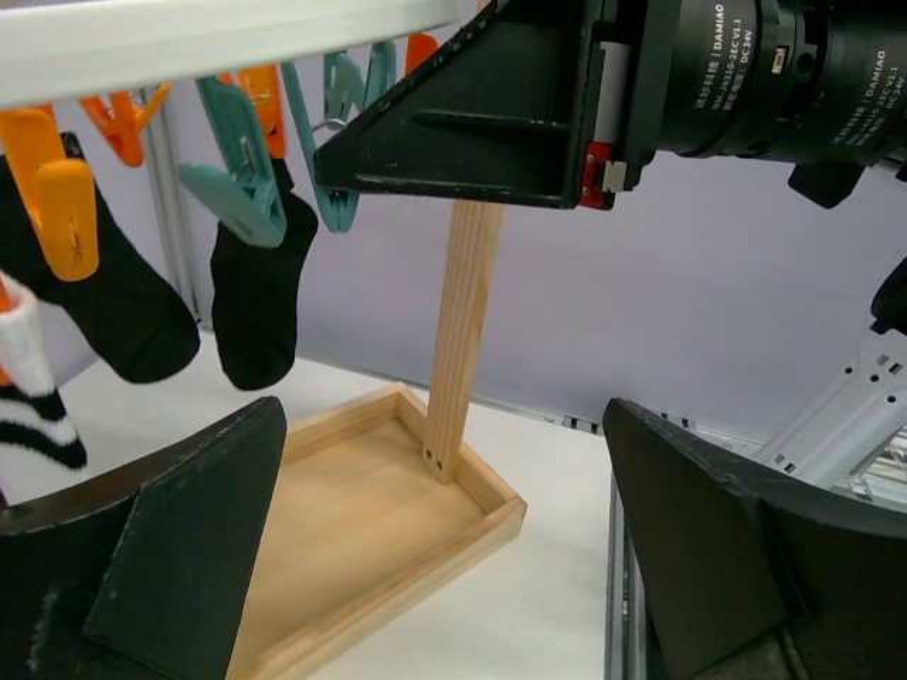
State the lateral offset of the sock @ [133, 319] with respect to the gripper tips. Tell me briefly. Answer: Just about 0.275 m left.
Sideways distance, fingertips to the teal clip @ [337, 206]? Tell me briefly. Answer: I'd say 0.040 m left.
Work out how far left or right the orange clip @ [54, 184] is from the claw. Tell me briefly. Answer: Close to 0.140 m left.
